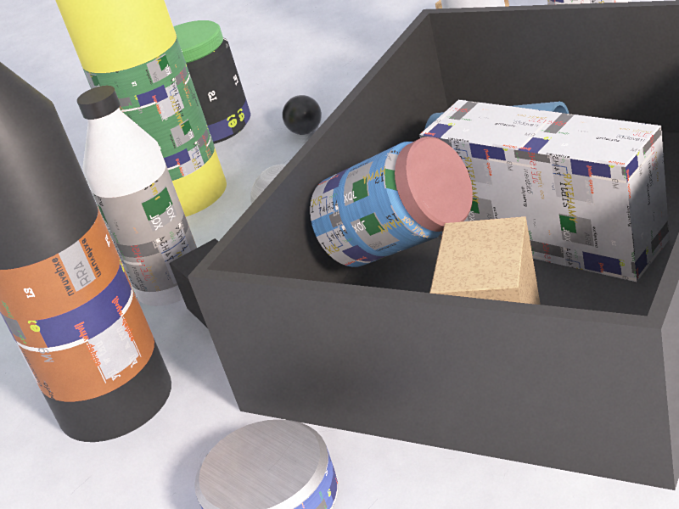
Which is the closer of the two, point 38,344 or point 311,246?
point 38,344

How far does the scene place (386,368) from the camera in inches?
25.78

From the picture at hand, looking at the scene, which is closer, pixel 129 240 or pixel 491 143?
pixel 491 143

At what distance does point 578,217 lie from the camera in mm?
760

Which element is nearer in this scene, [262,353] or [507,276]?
[507,276]

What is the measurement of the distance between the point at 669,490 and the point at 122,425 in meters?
0.373

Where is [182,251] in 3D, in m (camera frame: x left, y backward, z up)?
(0.128, -0.871, 0.002)

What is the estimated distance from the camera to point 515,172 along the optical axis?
2.534ft

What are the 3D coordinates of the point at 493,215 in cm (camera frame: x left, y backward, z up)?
(-11.7, -81.2, 3.0)

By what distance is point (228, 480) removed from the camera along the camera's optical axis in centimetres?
64.8

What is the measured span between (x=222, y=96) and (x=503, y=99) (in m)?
0.292

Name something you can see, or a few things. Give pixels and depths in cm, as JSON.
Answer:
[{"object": "ball", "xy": [301, 114], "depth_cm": 105.3}, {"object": "bottle", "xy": [134, 197], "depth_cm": 82.8}]

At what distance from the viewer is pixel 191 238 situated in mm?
884

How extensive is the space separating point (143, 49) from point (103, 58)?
3.5 centimetres

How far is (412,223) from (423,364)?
12.4 cm

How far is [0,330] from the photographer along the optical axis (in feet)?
2.997

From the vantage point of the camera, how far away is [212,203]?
3.305 feet

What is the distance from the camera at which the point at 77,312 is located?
0.703m
